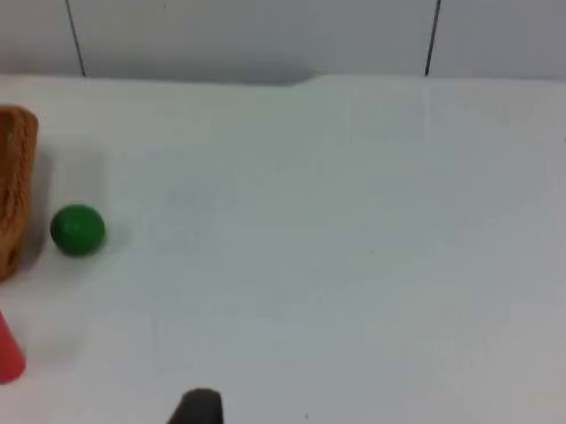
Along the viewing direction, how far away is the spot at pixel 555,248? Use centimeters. 58.3 cm.
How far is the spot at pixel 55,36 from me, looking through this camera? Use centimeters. 81.8 cm.
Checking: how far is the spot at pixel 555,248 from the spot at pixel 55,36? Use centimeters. 59.3 cm.
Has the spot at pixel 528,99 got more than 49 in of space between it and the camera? No.
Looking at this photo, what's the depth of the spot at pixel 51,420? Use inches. 18.0 in.
